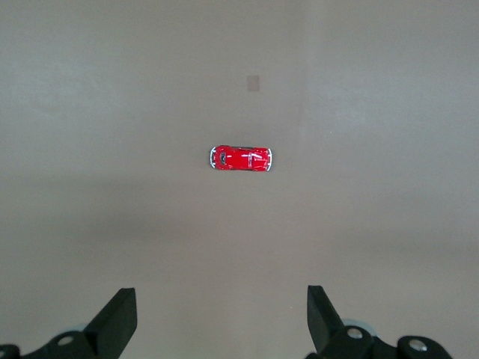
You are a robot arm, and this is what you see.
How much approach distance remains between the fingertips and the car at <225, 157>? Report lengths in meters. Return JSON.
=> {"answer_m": 0.386}
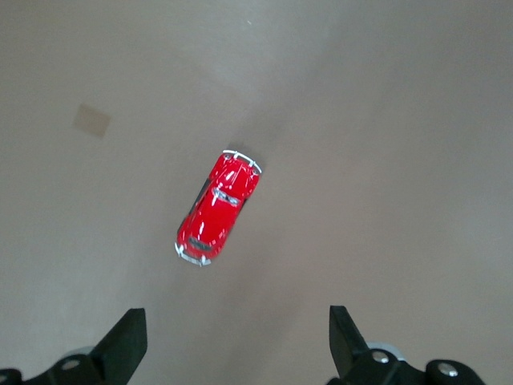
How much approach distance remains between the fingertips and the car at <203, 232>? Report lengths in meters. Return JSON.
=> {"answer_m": 0.131}
